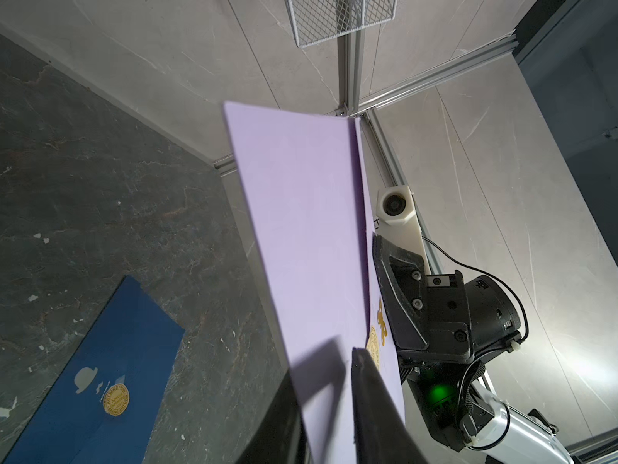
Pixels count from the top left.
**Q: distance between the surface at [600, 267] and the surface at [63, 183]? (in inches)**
About 43.3 in.

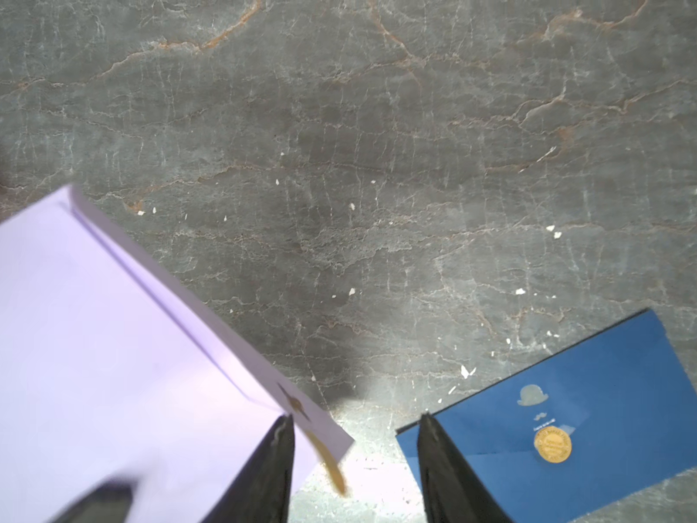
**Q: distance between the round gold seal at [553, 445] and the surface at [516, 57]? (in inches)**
About 11.6 in.

